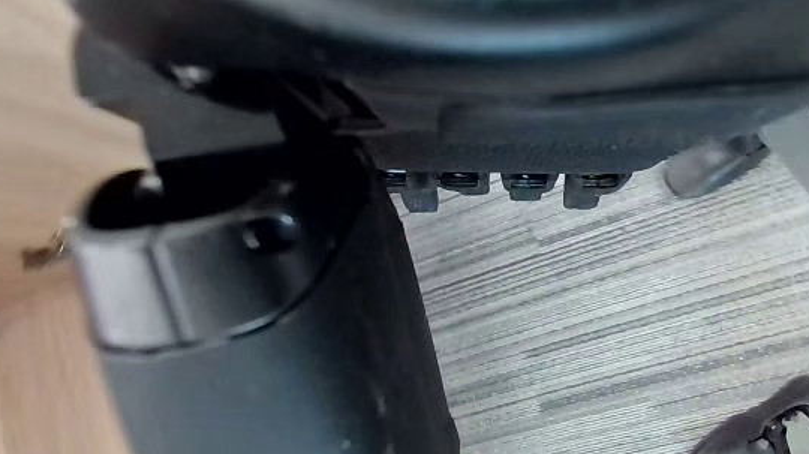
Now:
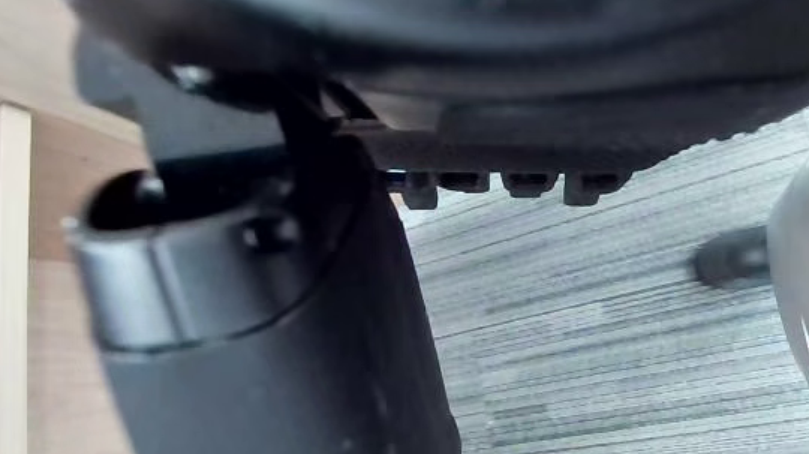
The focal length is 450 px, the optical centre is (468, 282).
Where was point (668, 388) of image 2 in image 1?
hidden
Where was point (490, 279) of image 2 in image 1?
hidden
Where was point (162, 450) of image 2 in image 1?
on the gripper
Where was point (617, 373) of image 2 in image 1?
hidden
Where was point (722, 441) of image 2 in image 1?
hidden
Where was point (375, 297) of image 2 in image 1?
on the gripper
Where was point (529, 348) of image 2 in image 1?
hidden
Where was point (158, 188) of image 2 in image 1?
on the gripper
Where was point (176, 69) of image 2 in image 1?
on the gripper
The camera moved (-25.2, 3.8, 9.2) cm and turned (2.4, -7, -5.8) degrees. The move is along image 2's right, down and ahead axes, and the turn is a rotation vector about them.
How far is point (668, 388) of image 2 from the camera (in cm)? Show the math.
Same point in image 1: hidden, so can't triangulate
Estimated depth ≈ 52.7 cm
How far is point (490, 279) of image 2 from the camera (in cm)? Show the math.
Same point in image 1: hidden, so can't triangulate
Estimated depth ≈ 62.6 cm
